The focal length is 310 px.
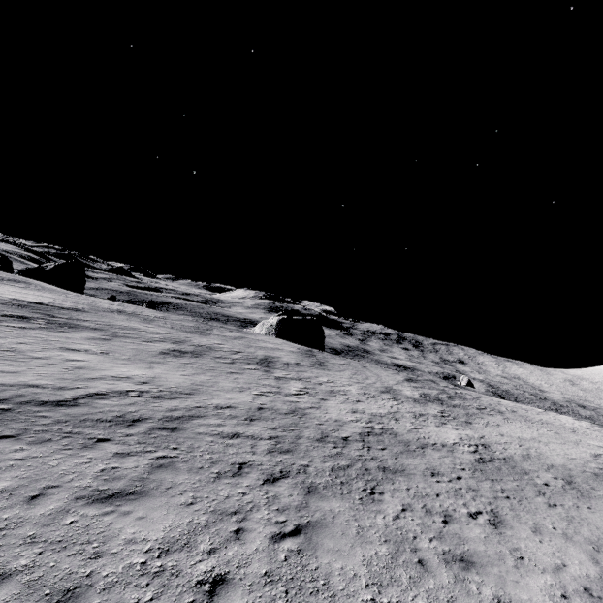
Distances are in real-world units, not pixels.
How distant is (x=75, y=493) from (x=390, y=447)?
38.3ft

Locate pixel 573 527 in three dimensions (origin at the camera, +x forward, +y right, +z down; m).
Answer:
(10.09, 8.95, 7.51)

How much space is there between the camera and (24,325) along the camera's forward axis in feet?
70.1

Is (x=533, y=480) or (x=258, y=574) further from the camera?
(x=533, y=480)

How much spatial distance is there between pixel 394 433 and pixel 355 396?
7155mm

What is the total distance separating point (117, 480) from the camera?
7302mm

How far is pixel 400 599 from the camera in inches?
224

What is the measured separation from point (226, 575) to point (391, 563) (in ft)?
11.7

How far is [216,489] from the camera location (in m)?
7.82

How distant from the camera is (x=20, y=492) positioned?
20.4ft

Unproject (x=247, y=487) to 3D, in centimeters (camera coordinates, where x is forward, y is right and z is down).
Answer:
(822, -144, 500)

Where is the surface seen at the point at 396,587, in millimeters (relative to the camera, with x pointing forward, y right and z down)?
(5972, 1844, 5607)

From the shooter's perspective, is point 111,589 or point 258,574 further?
point 258,574

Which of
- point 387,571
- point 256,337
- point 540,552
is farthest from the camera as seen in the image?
point 256,337

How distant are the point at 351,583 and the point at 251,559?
195cm

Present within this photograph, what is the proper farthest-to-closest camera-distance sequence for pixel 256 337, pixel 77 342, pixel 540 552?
pixel 256 337 > pixel 77 342 > pixel 540 552

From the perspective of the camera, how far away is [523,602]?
6315mm

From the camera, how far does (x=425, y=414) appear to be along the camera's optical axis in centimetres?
2184

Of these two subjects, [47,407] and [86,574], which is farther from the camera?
[47,407]

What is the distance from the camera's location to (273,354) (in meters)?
34.5

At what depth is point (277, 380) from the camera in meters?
22.6

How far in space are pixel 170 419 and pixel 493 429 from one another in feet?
69.7

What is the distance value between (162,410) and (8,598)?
804cm
